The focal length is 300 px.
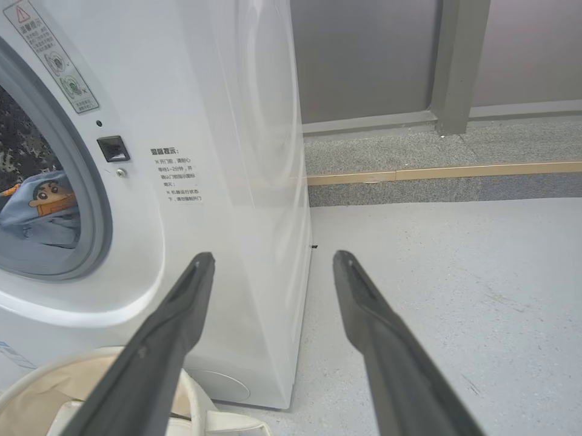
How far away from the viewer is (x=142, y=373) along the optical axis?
0.062 metres

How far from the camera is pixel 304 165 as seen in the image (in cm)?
67.5

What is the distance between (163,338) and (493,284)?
2.588ft

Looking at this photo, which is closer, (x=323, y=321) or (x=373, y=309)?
(x=373, y=309)

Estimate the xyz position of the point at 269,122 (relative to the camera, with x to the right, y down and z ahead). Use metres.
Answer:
(-0.028, -0.119, 0.368)

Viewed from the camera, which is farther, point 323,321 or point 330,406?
point 323,321

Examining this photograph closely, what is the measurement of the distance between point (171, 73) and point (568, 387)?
0.723 m

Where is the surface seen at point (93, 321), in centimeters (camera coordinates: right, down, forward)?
(-28.4, 14.9, 40.5)

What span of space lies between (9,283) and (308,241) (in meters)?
0.589

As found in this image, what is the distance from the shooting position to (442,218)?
891mm

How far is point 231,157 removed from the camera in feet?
0.821

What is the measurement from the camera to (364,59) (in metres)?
0.997

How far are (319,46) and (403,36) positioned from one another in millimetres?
267

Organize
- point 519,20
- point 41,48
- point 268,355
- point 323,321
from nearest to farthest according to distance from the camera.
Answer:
point 41,48, point 268,355, point 323,321, point 519,20

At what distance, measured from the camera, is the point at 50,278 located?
38.5cm

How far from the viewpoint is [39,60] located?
212 mm

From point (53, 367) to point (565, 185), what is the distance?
1259 millimetres

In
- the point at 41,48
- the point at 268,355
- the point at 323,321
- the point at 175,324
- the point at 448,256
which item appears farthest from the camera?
the point at 448,256

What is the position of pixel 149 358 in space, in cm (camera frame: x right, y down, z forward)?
(-3.3, 3.2, 6.6)

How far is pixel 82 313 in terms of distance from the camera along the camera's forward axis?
1.362 feet

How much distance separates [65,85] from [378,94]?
102.8 centimetres

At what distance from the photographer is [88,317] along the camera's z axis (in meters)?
0.411
